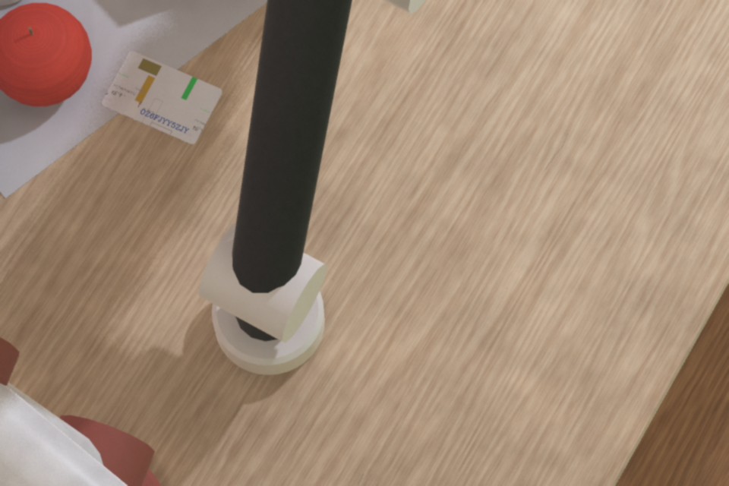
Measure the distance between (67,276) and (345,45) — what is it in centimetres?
29.9

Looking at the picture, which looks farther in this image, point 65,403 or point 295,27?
point 65,403

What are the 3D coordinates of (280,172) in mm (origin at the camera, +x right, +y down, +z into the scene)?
(-56, -47, 1356)

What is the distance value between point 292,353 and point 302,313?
0.061 metres

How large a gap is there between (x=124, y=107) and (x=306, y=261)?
26.8cm

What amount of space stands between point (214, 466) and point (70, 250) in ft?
0.701

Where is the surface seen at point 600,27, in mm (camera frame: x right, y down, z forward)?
(196, -179, 1698)

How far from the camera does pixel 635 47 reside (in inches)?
66.62

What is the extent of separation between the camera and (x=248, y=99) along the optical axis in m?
1.678

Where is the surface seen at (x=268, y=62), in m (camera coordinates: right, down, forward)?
(-0.060, -0.112, 1.275)

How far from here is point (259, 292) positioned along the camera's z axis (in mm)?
1482

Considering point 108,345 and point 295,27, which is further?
point 108,345

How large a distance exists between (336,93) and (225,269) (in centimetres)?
25.2

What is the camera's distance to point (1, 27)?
162.2cm

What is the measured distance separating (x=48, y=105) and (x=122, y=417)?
0.859 feet

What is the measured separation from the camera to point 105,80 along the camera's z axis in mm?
1683

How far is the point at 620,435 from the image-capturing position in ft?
5.192

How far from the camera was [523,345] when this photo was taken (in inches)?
63.27

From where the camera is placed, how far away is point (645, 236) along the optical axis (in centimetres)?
163.7

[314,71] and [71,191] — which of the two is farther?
[71,191]

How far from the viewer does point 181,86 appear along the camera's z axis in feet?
5.513
